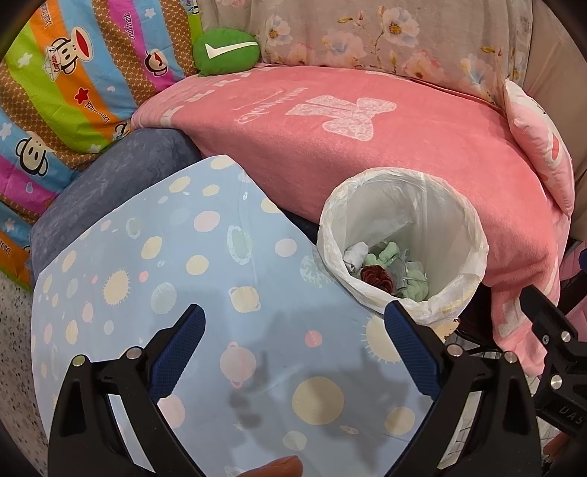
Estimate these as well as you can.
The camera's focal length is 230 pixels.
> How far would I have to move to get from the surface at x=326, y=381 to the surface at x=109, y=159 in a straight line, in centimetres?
97.0 cm.
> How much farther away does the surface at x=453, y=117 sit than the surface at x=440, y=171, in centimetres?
13.4 cm.
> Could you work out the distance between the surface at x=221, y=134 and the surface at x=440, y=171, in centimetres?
51.8 cm.
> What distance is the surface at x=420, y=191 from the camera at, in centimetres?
34.6 cm.
